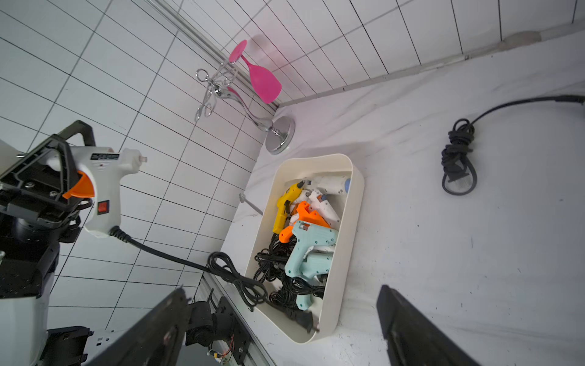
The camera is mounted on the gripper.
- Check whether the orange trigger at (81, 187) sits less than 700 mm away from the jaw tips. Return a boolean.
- True
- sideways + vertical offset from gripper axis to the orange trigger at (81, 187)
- 255 mm to the left, 30 mm down
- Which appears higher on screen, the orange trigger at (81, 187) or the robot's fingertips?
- The orange trigger at (81, 187)
